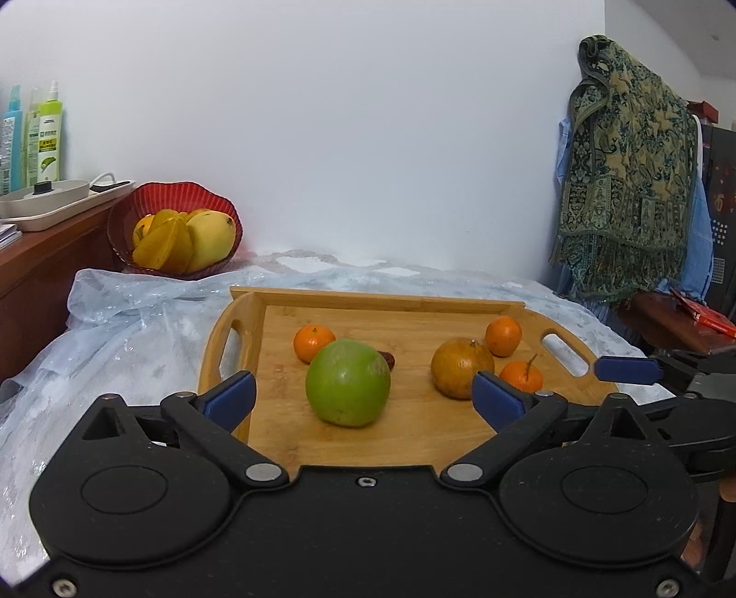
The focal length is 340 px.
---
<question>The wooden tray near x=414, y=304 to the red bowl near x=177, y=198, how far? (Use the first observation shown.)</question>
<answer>about 437 millimetres</answer>
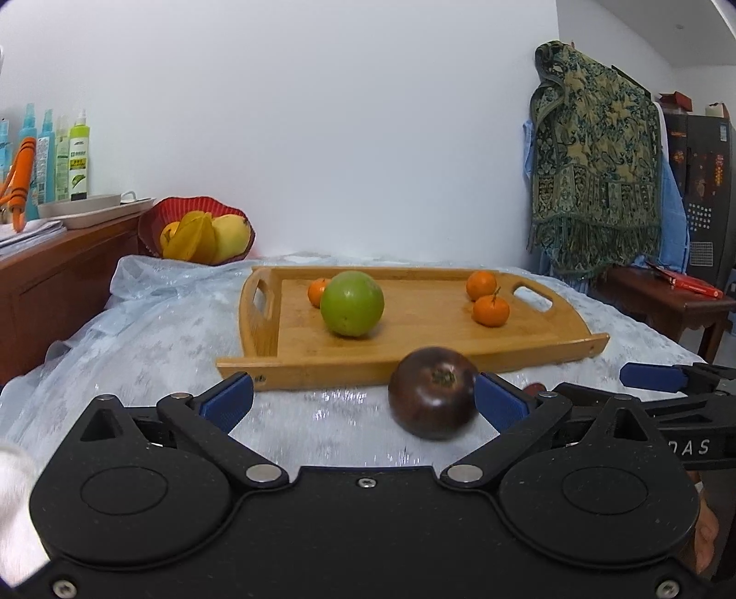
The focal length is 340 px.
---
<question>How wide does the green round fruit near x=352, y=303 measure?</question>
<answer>about 58 millimetres</answer>
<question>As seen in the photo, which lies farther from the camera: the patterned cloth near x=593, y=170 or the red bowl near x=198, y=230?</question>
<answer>the patterned cloth</answer>
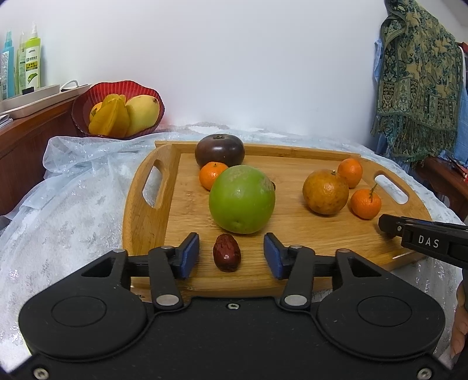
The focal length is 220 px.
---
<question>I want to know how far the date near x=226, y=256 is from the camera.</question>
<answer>about 151 millimetres</answer>
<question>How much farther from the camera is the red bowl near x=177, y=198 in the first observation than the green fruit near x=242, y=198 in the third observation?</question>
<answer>348 millimetres</answer>
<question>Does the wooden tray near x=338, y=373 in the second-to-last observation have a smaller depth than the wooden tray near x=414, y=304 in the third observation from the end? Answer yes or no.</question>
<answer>yes</answer>
